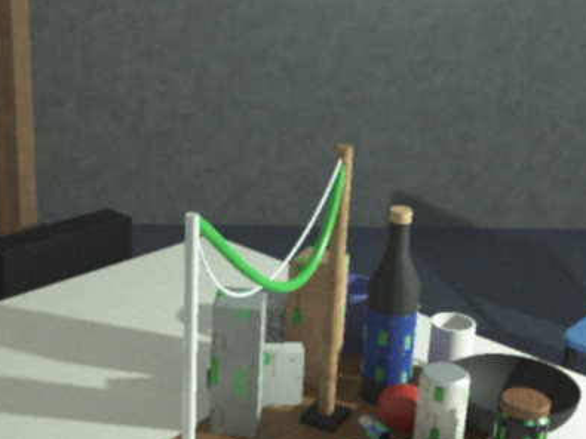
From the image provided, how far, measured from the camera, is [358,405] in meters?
1.55

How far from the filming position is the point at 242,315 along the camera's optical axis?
138.8 centimetres

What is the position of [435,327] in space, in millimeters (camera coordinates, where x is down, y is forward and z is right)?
(164, 1585, 217)

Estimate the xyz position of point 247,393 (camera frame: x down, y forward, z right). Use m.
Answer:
(0.242, 1.427, -0.064)

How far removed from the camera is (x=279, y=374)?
151.8 cm

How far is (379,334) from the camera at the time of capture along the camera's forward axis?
1.51m

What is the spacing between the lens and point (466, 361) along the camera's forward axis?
5.174 ft

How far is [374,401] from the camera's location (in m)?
1.55

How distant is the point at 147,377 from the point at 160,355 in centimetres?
7.8

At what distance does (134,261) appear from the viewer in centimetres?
204.3

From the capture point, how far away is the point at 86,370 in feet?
5.29

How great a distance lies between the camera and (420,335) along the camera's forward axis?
179.3 centimetres

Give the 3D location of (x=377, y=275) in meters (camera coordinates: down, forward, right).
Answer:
(0.081, 1.502, 0.122)
